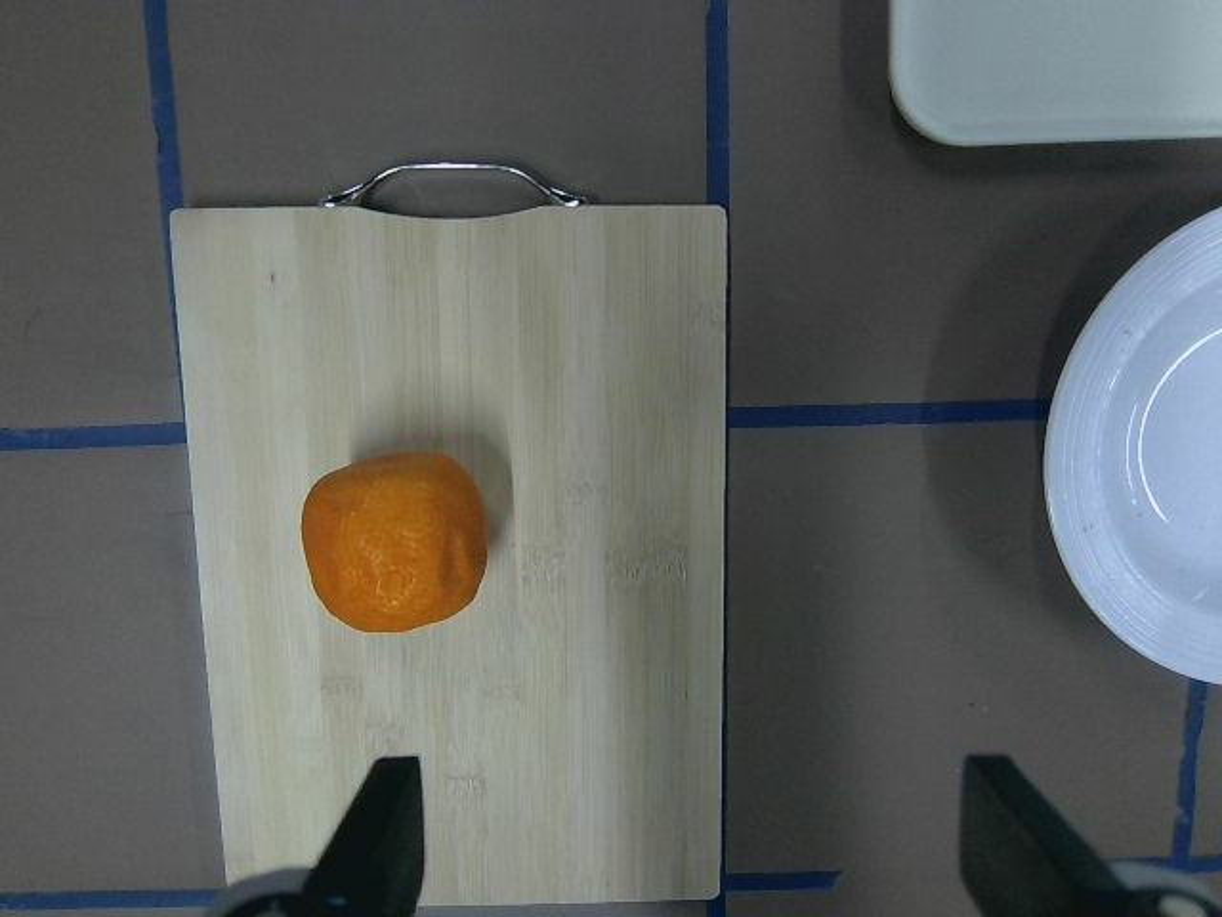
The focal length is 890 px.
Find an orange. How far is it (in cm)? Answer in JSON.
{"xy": [392, 524], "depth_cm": 34.4}
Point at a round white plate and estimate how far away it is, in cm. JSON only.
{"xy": [1135, 425], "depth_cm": 40.3}
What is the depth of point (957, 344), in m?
0.411
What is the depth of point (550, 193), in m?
0.395
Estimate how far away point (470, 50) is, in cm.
38.6
